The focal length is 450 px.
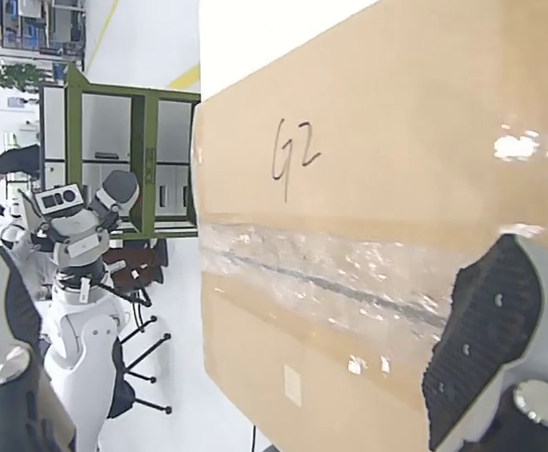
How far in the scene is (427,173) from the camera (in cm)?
16.0

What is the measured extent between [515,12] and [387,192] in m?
0.07

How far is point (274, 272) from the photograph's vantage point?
0.27m

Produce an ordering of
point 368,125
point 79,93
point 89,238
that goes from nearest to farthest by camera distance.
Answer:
point 368,125 < point 89,238 < point 79,93

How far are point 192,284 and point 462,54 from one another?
8.743 feet

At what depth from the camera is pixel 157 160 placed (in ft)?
6.55

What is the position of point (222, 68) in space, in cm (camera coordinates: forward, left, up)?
(71.7, 8.8, 25.8)

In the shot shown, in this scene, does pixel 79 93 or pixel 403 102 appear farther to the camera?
pixel 79 93

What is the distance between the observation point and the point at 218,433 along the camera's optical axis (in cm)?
241.2

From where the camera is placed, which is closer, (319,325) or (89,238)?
(319,325)

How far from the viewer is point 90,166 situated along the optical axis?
6.571 ft

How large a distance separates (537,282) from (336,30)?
155mm

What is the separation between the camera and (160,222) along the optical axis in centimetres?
209.6

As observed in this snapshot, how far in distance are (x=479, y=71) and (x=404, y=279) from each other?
7.9 cm

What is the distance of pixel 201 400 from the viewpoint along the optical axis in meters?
2.63

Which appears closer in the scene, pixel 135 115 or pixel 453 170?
pixel 453 170

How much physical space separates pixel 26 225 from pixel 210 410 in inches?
89.95

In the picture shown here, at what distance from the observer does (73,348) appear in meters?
0.56

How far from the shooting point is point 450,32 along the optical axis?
146mm

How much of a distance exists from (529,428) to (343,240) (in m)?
0.14

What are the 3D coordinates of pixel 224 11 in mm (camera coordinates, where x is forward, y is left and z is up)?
(706, 83, 348)

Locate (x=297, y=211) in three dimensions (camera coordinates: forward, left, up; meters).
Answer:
(0.238, -0.011, 0.008)

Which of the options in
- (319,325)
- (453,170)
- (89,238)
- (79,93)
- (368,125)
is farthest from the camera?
(79,93)
